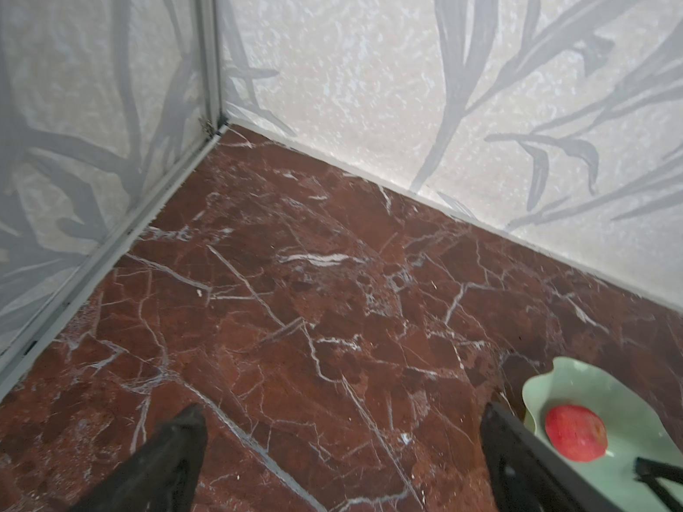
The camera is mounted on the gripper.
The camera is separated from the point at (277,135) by 53 centimetres.
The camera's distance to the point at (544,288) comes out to 51 centimetres.
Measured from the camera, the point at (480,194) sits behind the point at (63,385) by 27 centimetres.
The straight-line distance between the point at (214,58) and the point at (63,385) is 44 centimetres.
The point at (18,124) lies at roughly 25 centimetres from the camera.
